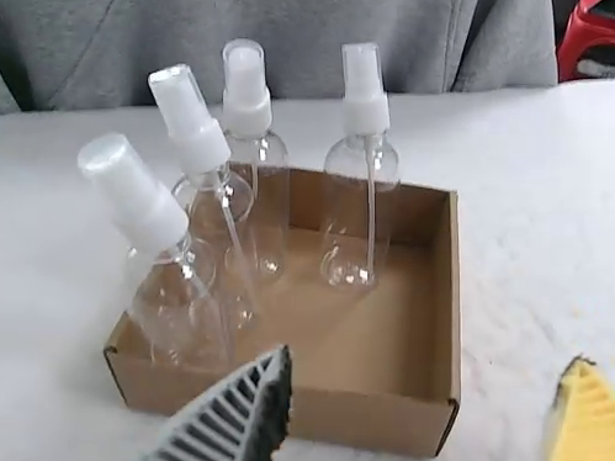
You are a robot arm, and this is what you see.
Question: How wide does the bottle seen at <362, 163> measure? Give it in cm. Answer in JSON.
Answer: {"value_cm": 4.2}

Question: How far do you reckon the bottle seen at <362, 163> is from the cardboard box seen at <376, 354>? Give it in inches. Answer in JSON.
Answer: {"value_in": 4.4}

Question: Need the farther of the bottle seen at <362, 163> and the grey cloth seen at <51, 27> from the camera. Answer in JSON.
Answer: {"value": "grey cloth"}

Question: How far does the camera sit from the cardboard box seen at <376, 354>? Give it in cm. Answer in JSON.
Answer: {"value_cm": 32.3}

